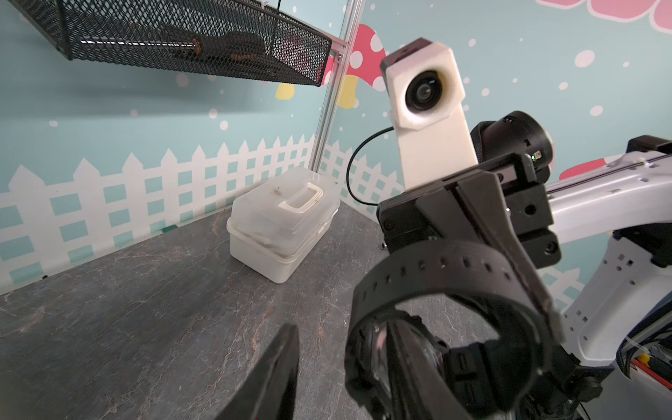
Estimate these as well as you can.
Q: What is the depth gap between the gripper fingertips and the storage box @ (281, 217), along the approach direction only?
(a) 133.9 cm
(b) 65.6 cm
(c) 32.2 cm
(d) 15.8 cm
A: (c) 32.2 cm
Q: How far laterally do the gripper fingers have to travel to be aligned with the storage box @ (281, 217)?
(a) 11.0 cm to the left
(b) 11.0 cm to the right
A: (a) 11.0 cm to the left
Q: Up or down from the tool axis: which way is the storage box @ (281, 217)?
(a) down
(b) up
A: (a) down
